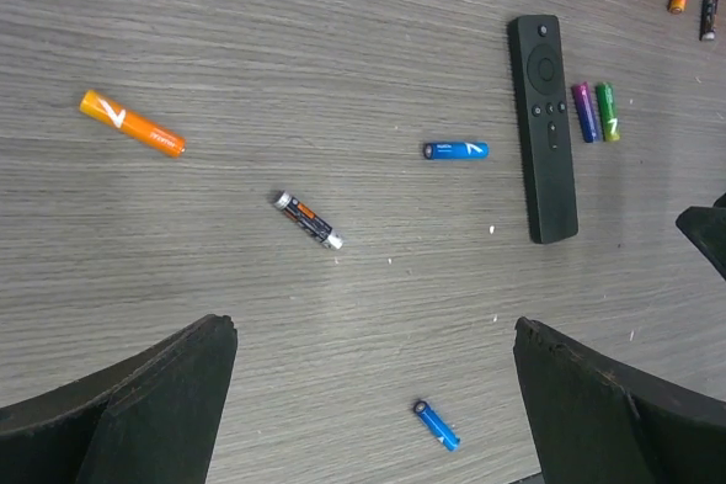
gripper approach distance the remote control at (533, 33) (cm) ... 23.1
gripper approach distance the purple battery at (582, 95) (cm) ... 23.2
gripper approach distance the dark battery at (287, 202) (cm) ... 10.3
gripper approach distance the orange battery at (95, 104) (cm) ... 10.2
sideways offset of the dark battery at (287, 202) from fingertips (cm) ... left 4.6
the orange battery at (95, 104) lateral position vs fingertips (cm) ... left 11.8
